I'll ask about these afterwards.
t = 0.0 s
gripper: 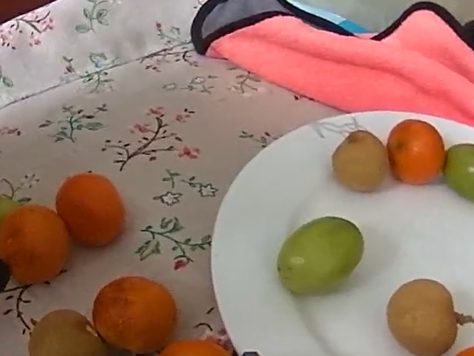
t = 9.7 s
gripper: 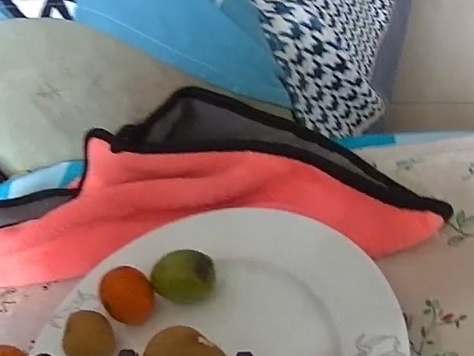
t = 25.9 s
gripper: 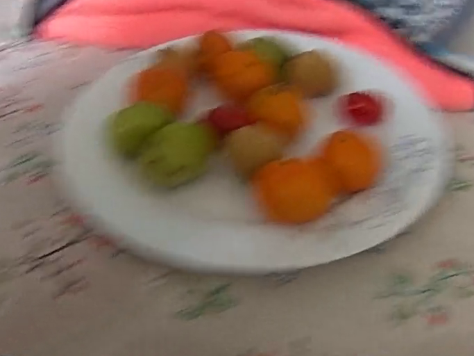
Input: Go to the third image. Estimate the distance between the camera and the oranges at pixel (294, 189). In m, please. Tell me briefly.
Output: The oranges at pixel (294, 189) sit about 0.207 m away.
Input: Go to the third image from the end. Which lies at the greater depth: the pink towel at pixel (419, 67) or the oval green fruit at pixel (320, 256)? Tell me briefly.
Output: Looks like the pink towel.
